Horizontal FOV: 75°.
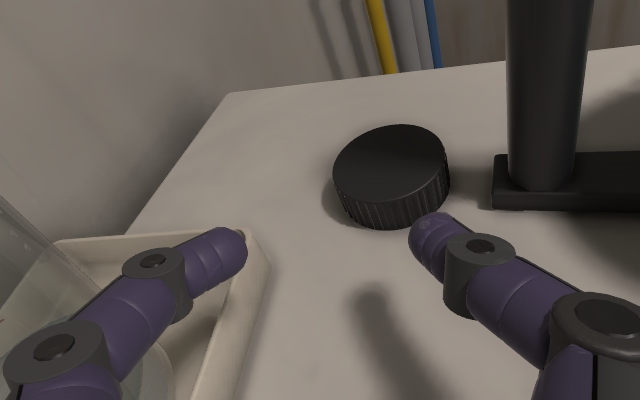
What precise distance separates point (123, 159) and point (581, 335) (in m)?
0.318

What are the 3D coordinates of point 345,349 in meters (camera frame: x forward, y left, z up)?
(0.177, -0.011, -0.063)

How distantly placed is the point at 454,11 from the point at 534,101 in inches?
39.63

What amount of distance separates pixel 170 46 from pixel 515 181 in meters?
0.302

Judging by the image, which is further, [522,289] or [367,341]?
[367,341]

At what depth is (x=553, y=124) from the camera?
0.157 meters

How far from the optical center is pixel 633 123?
0.208 meters

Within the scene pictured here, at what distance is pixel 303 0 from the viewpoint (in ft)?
1.868

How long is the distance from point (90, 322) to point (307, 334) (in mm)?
111

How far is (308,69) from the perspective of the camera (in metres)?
0.586

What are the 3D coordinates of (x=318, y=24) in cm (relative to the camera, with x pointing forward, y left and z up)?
(61.1, 0.2, 25.5)

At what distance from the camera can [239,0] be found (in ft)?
1.458

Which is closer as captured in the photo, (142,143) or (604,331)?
(604,331)

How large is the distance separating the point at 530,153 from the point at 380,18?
1.364 ft

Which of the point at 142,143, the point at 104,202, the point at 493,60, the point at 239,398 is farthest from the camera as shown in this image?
the point at 493,60

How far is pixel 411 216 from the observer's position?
0.205 m

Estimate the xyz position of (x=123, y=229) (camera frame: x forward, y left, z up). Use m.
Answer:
(0.322, 0.150, -0.023)

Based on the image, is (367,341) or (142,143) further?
(142,143)

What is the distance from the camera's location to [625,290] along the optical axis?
0.514ft

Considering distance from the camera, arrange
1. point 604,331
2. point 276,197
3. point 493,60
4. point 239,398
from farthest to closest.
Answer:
point 493,60, point 276,197, point 239,398, point 604,331

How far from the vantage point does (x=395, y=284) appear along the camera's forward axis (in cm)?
19.0

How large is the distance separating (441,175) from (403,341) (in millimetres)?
79

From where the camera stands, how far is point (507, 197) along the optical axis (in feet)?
0.623
